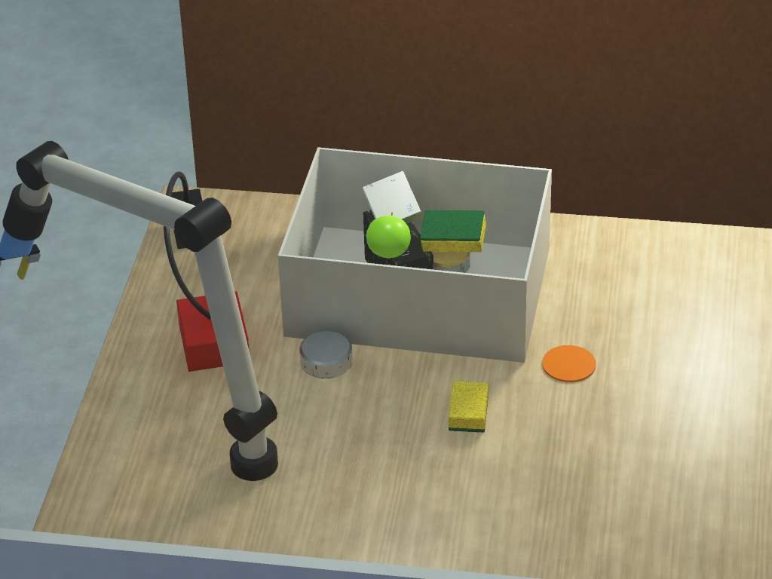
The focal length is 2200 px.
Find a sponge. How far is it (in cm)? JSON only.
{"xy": [468, 406], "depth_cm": 343.4}
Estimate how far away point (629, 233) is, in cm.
381.2
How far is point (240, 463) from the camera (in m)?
3.34
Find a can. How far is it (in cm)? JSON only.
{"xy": [326, 354], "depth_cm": 352.9}
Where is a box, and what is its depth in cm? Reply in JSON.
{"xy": [393, 198], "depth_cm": 364.5}
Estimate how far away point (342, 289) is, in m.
3.53
